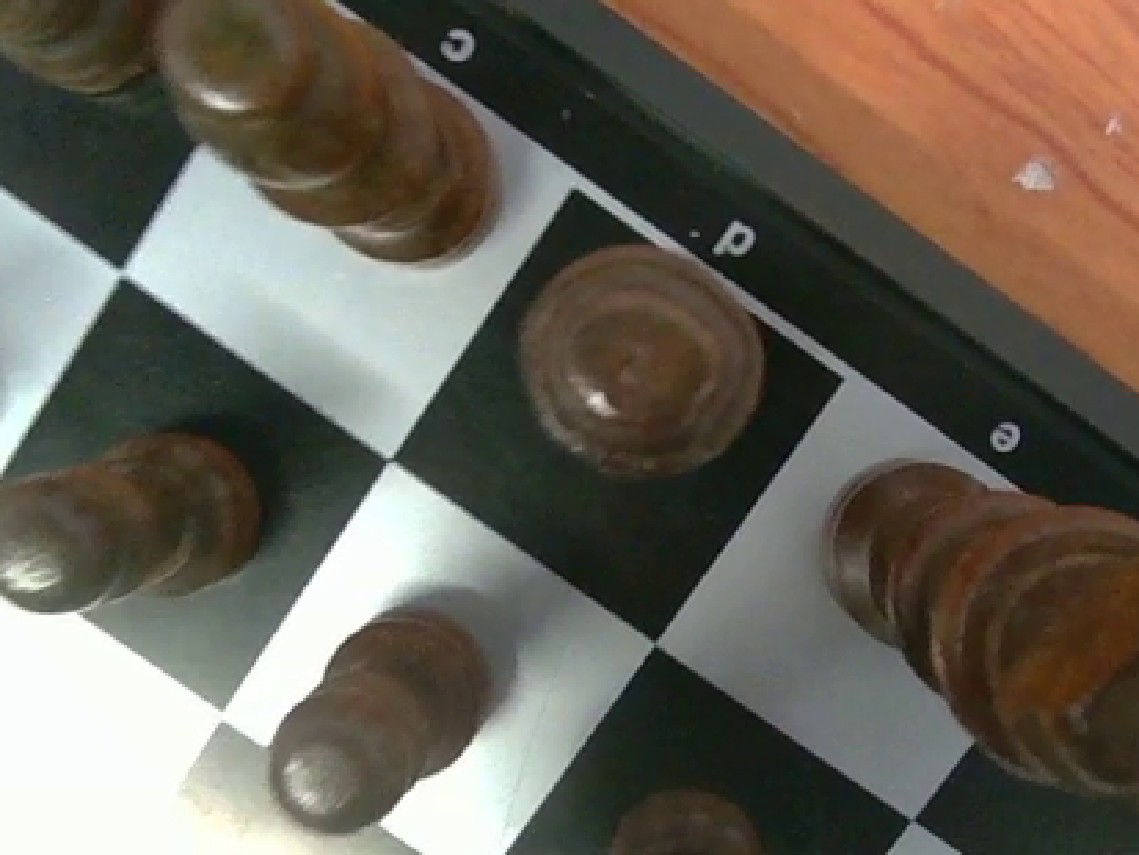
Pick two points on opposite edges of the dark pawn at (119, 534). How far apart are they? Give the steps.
Actual size ~ 1.1 cm
Endpoints: (95, 461), (139, 592)
Apparent size = sqrt((139 - 95)**2 + (592 - 461)**2) = 138 px
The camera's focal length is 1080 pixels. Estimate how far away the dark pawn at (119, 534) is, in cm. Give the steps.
Distance from the camera = focal length * actual size / apparent size = 1080 * 1.1 / 138 = 8.6 cm
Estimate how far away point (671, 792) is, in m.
0.108
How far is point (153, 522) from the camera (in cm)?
8.9
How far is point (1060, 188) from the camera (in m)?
0.116
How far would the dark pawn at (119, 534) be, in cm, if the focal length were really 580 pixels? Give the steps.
Distance from the camera = focal length * actual size / apparent size = 580 * 1.1 / 138 = 4.6 cm
